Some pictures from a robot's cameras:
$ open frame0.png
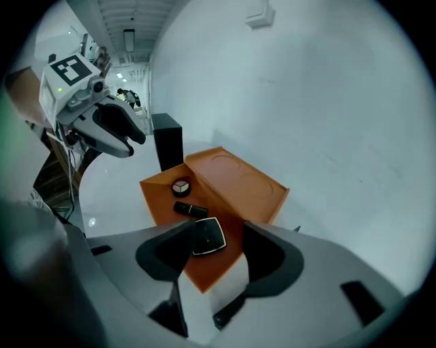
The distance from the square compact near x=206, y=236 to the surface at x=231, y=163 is 19 centimetres.
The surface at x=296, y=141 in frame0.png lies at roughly 24 centimetres from the camera.
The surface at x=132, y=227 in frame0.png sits 17 centimetres from the camera.
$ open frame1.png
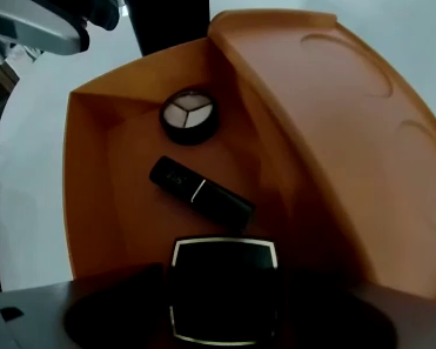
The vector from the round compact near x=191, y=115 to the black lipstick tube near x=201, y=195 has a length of 7 centimetres.
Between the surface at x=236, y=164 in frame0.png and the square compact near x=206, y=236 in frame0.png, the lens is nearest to the square compact near x=206, y=236 in frame0.png.
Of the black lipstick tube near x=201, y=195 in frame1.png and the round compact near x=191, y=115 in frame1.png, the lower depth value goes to the black lipstick tube.
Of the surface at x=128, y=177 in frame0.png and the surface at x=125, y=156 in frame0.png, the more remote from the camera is the surface at x=128, y=177 in frame0.png.
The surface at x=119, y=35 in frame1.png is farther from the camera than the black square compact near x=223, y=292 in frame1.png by 17 centimetres.
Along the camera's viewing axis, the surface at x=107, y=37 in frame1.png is 27 centimetres out.
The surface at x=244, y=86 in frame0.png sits 31 centimetres from the camera.
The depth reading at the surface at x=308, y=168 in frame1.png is 8 centimetres.
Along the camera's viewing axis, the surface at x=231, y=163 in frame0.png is 28 centimetres out.
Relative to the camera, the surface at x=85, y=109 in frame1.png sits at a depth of 13 centimetres.
